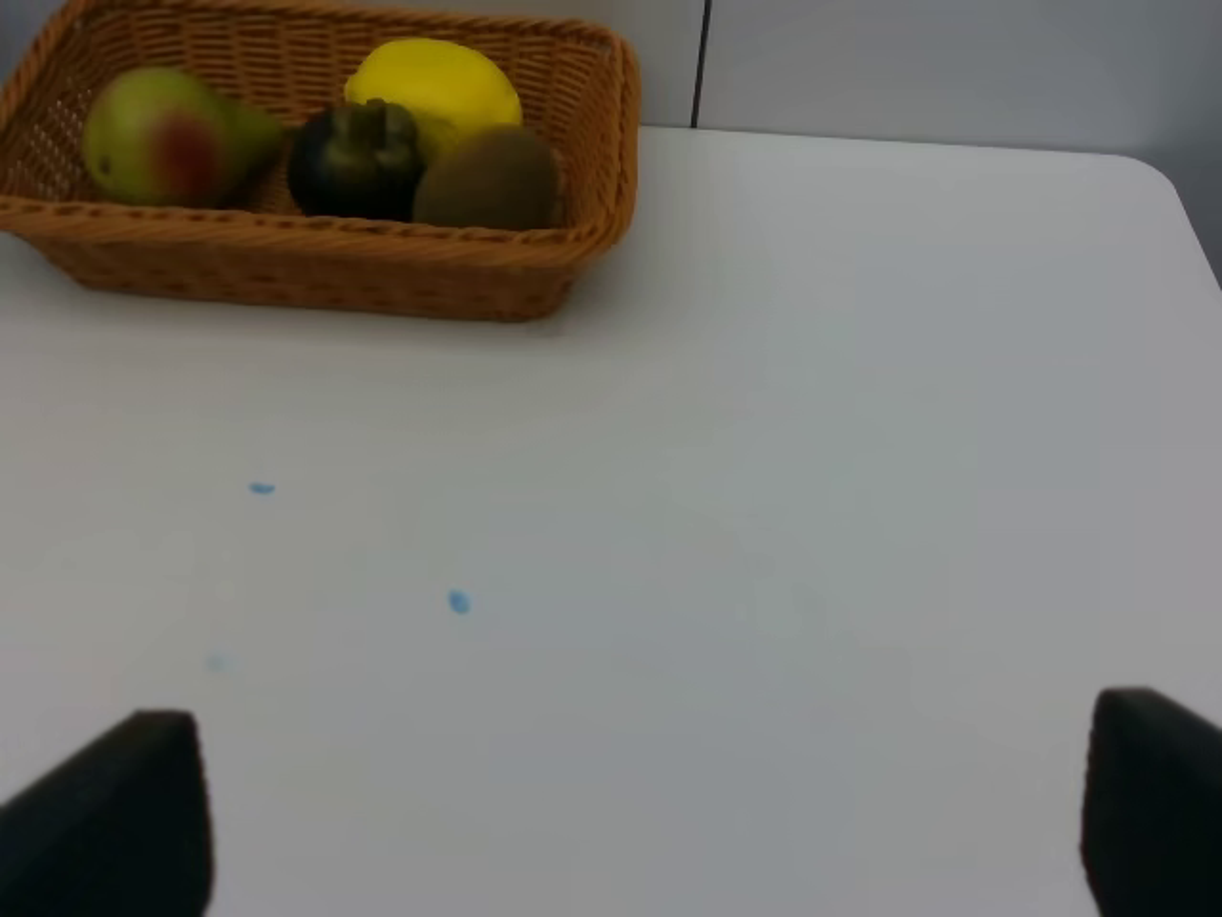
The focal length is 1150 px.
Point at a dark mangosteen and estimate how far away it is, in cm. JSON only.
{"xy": [361, 159], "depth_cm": 55.7}
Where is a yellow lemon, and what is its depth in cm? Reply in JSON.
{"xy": [438, 86], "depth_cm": 59.5}
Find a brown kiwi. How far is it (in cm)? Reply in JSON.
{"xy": [485, 180], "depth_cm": 55.5}
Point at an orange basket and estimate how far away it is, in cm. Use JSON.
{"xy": [304, 268], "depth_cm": 54.5}
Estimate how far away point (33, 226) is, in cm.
50.6
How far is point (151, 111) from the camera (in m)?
0.540
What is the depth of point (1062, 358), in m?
0.595
